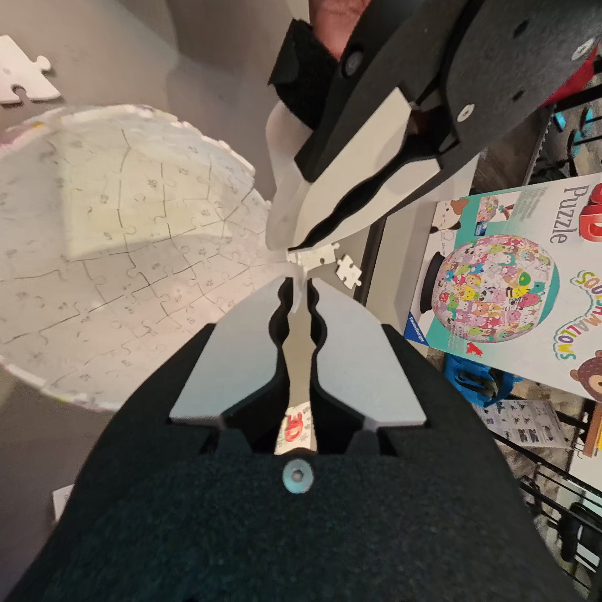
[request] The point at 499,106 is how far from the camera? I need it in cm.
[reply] Estimated at 9.8cm.
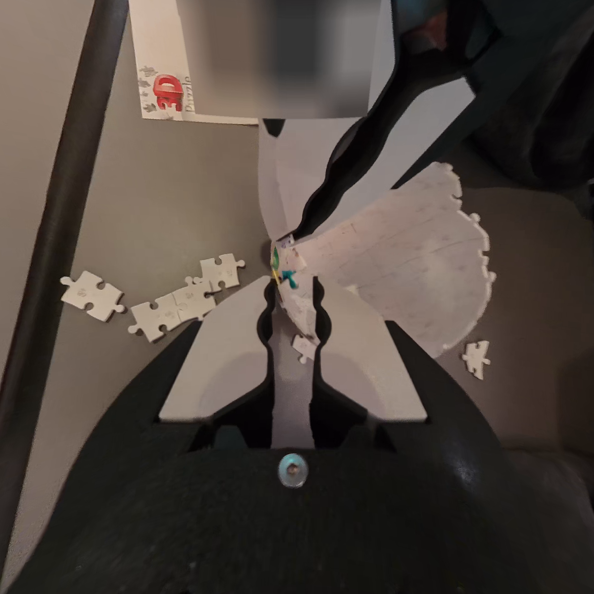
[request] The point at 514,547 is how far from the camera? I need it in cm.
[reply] Estimated at 4.2cm.
